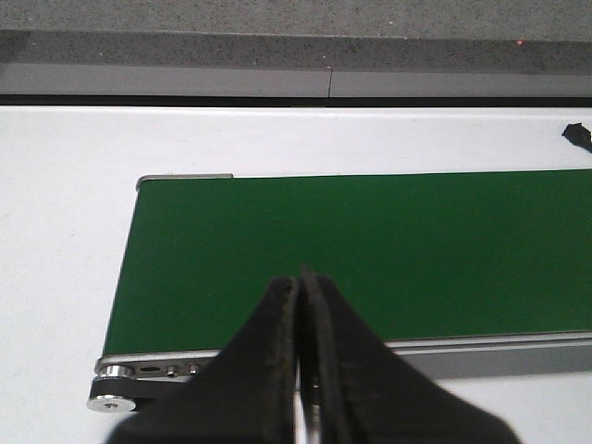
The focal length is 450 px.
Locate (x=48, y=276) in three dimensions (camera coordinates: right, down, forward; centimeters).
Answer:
(-21.4, 6.4, 39.4)

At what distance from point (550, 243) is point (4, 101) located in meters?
0.60

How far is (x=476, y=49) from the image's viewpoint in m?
0.51

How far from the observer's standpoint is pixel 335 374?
7.1 cm

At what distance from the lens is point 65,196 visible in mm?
454

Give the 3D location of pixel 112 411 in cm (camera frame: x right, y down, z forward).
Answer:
(-11.2, 12.8, 27.9)

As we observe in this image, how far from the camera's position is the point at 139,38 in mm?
487

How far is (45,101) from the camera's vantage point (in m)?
0.55

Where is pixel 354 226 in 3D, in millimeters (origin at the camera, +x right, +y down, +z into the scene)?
(46, 19, 356)

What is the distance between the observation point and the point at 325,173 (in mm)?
492

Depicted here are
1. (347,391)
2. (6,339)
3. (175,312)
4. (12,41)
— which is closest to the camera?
(347,391)

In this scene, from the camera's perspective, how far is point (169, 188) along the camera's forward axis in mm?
374

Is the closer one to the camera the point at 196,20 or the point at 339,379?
the point at 339,379

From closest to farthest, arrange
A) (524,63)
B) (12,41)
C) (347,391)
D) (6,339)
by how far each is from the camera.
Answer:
(347,391) < (6,339) < (12,41) < (524,63)

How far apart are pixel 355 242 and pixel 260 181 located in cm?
9.7

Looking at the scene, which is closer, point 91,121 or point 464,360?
point 464,360

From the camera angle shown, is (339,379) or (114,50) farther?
(114,50)

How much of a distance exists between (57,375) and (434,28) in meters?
0.49

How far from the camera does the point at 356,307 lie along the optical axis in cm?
30.8

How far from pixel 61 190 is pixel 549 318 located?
443 mm

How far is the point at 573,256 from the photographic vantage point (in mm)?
343

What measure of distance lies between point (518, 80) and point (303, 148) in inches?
10.92

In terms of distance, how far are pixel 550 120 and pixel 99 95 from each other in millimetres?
553
